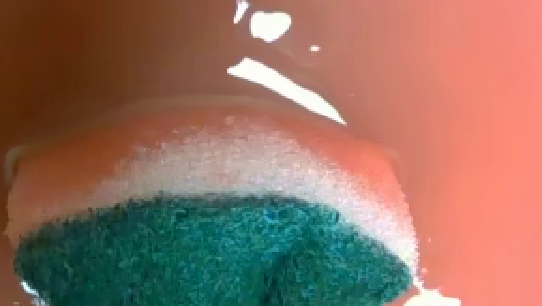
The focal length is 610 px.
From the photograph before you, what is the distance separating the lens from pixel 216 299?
0.241ft

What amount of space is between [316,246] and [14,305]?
5.1cm

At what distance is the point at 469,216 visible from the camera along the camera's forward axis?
0.104 metres

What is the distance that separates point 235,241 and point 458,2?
1.91 inches

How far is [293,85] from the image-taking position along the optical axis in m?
0.090

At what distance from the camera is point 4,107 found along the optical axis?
0.083m

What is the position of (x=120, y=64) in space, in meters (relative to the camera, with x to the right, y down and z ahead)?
(-0.021, -0.012, 0.084)

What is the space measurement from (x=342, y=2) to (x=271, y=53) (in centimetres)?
1.2

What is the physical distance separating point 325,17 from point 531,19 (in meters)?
0.031

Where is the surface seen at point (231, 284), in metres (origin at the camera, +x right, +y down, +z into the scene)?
(-0.005, 0.016, 0.074)

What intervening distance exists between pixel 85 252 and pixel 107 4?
0.034 meters

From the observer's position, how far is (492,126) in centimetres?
9.9

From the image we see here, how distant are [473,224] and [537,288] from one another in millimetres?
18

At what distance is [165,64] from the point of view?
0.281 feet

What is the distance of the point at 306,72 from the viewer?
0.295 feet

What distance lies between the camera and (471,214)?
0.104 m

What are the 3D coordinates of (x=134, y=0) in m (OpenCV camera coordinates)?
(-0.019, -0.021, 0.082)

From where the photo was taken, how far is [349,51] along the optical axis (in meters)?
0.091
